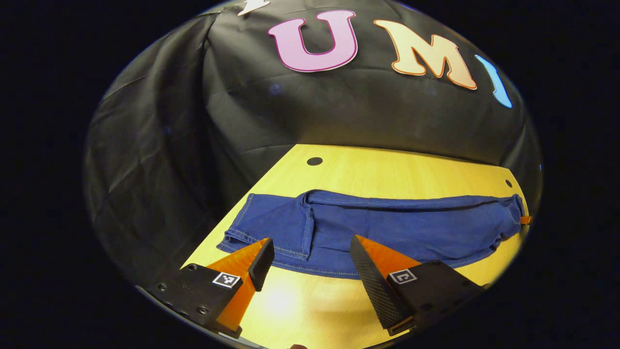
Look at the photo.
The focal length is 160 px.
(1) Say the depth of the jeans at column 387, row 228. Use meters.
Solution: 0.250
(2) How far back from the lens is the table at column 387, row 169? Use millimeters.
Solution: 418
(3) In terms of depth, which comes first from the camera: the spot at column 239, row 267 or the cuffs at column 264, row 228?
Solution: spot at column 239, row 267
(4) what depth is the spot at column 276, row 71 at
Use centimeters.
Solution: 42.0
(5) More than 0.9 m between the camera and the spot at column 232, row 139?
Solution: No
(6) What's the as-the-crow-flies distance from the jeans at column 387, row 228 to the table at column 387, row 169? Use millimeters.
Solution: 231
